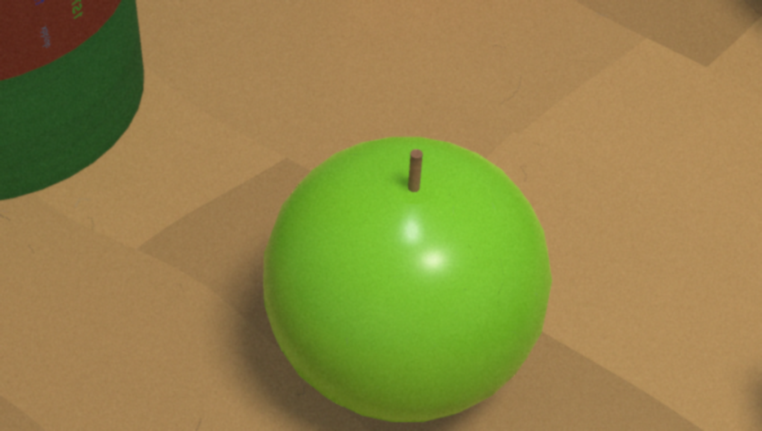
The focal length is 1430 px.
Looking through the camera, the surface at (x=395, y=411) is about 30 cm away.
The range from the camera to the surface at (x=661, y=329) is 35 cm.
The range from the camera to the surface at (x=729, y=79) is 41 cm.
